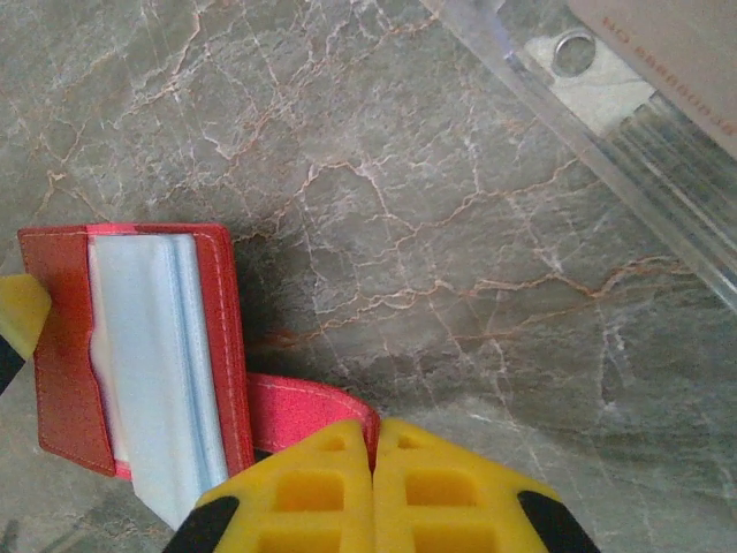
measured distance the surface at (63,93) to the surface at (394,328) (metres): 0.158
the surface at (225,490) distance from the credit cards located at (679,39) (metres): 0.103
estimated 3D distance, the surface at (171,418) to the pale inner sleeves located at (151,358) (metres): 0.017
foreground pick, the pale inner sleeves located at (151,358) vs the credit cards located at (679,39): credit cards
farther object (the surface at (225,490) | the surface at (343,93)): surface at (343,93)
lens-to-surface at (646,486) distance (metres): 0.090
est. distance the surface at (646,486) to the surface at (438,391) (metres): 0.047
